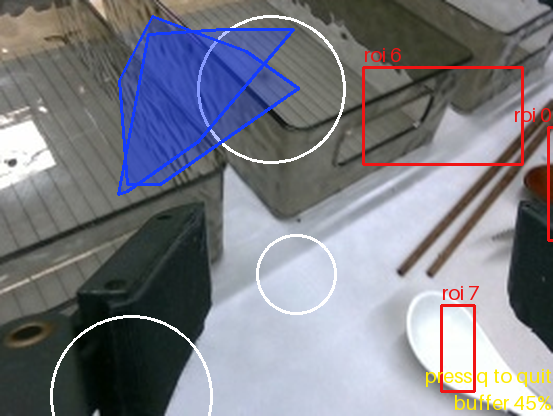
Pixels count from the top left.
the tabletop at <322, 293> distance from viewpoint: 0.255 meters
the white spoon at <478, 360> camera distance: 0.226 meters
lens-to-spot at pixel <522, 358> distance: 0.237 meters
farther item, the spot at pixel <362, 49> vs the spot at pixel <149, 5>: the spot at pixel <362, 49>
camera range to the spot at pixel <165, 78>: 0.334 meters
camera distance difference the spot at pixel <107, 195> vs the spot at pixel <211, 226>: 0.049 meters
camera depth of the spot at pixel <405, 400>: 0.221 meters
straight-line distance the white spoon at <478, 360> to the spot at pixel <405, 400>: 0.044 meters
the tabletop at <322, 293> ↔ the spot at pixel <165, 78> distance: 0.193 meters
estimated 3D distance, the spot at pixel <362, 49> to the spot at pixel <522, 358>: 0.258 meters
